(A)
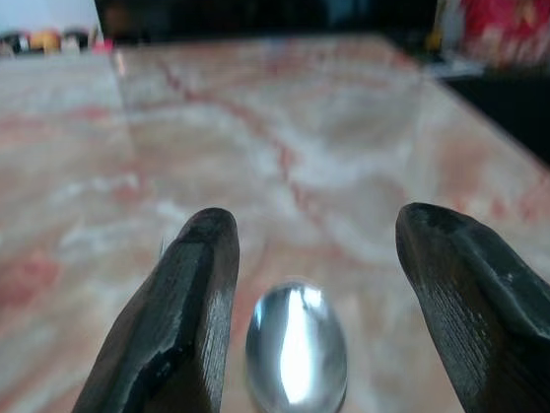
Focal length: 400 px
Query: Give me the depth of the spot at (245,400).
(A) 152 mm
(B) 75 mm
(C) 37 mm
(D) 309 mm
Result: A
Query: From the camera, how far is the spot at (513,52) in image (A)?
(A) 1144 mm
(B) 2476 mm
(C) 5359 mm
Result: A
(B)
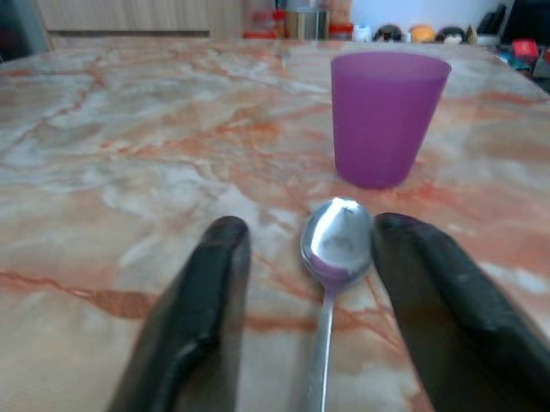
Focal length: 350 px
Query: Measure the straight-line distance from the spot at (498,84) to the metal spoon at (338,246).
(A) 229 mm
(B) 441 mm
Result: B
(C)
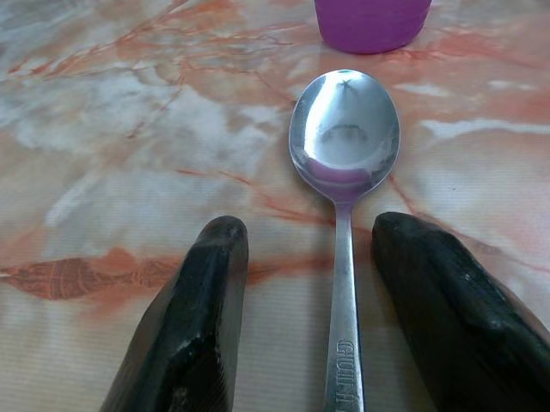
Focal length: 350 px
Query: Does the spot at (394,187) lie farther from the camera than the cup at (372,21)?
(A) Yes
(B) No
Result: B
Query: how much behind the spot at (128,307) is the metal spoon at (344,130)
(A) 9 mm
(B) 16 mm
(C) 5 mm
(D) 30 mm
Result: D
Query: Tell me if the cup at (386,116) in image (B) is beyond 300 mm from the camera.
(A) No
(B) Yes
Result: A
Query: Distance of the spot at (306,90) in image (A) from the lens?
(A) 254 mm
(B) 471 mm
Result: B
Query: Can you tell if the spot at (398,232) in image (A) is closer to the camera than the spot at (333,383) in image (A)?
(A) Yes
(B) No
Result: A
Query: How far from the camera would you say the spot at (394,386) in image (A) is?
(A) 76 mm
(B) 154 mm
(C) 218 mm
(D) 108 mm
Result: B
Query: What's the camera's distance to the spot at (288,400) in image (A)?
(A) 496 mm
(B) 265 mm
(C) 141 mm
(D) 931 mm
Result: C
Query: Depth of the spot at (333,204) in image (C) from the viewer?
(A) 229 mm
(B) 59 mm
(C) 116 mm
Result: C
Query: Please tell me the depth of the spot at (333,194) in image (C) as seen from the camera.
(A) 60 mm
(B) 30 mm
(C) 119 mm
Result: C
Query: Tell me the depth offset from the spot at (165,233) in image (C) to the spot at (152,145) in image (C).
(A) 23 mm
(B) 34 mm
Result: B
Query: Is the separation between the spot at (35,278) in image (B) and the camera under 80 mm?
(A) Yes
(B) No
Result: B
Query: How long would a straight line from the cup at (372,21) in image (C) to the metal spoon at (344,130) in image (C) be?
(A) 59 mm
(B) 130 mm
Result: A
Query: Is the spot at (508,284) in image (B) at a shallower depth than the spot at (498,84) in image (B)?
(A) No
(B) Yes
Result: B
